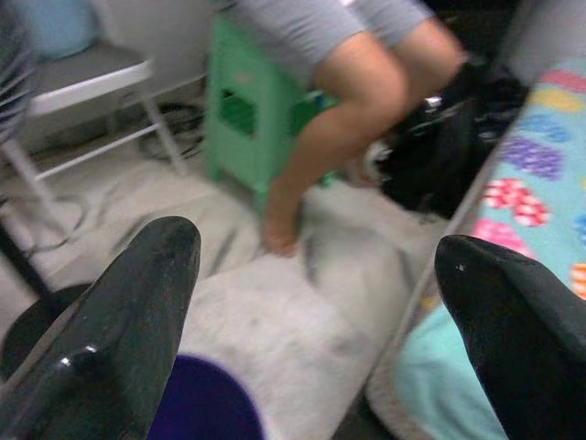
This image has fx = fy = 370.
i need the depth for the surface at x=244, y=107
Around 98.0cm.
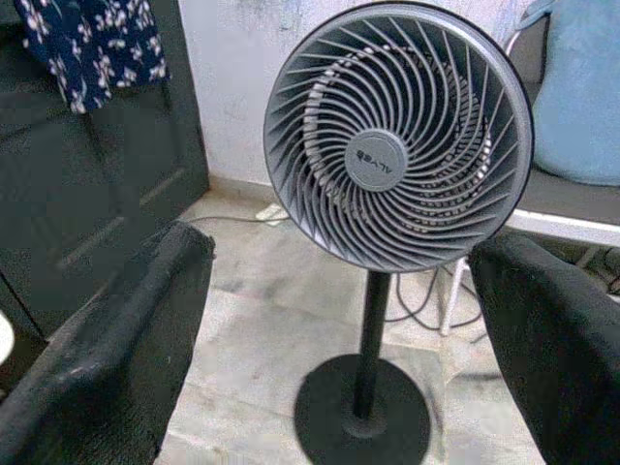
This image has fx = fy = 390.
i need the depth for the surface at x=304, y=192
Around 43.2cm.
